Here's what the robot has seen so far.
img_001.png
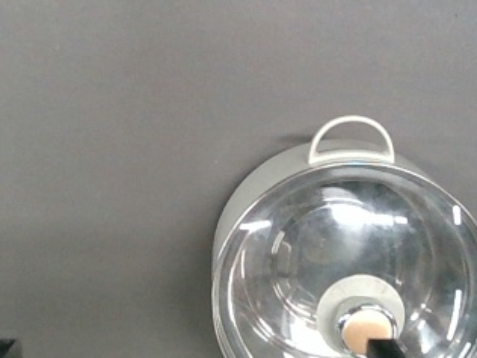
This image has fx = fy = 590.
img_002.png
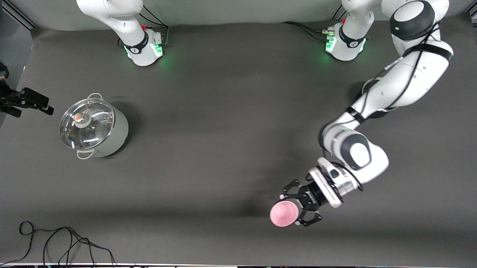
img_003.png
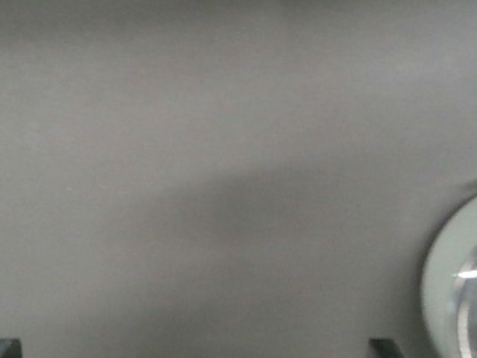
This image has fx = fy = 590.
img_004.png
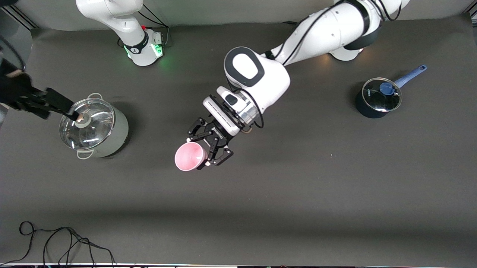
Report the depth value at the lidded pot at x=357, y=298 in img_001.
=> Approximately 455 mm
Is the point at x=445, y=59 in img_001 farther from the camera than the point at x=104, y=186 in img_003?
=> No
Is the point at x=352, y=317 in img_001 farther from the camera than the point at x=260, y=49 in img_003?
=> No
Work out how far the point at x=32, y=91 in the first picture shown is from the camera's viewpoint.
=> Approximately 597 mm
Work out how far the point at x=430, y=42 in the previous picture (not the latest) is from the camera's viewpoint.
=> Approximately 627 mm
